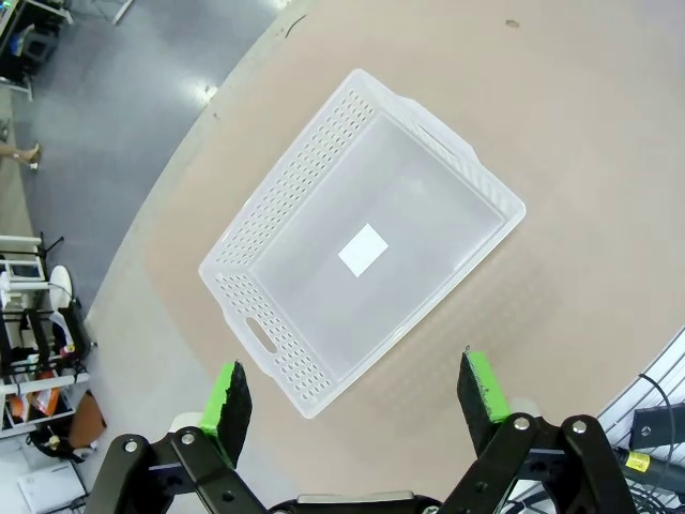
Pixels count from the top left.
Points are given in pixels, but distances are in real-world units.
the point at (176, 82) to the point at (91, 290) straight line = 1.32 m
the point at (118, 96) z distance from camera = 1.98 m
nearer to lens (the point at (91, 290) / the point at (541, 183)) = the point at (541, 183)
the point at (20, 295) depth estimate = 2.02 m
